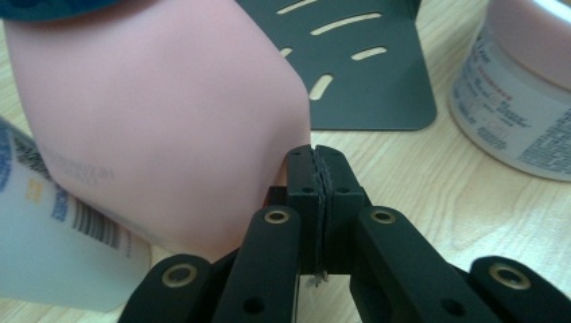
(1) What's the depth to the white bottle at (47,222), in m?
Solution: Around 0.085 meters.
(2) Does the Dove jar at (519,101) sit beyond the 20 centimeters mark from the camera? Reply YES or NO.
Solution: NO
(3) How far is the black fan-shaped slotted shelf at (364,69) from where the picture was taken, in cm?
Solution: Approximately 19.2 centimeters.
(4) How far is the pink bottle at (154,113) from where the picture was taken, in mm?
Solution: 85 millimeters or so.
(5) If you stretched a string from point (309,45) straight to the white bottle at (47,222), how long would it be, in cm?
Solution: Approximately 18.4 centimeters.
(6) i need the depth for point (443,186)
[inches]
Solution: About 5.7 inches from the camera.
